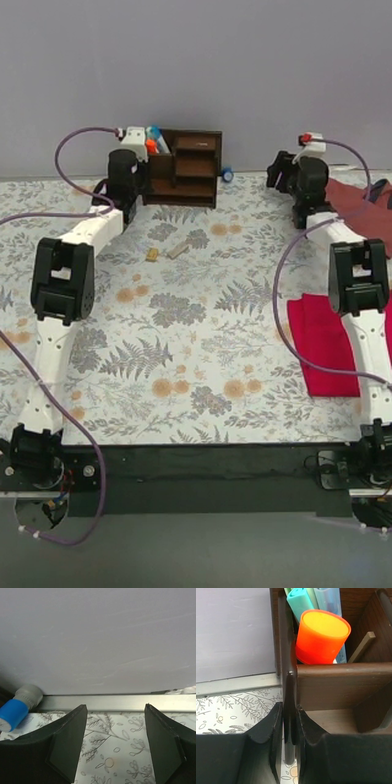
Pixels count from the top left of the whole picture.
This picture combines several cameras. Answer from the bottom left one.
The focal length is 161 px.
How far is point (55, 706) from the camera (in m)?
0.226
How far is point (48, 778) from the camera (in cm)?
7.2
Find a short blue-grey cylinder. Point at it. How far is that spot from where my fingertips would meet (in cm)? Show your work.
Where the fingertips would meet: at (115, 708), depth ≈ 14.9 cm
Short blue-grey cylinder: at (11, 713), depth ≈ 18.7 cm
Ahead = object depth - fingertip depth = 18.7 - 14.9 = 3.8 cm
Right of the fingertips ≈ -12.3 cm
Down from the fingertips ≈ 1.1 cm
Straight-line distance = √(ahead² + right² + down²) = √(3.8² + (-12.3)² + 1.1²) = 12.9 cm
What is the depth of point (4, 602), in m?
0.129
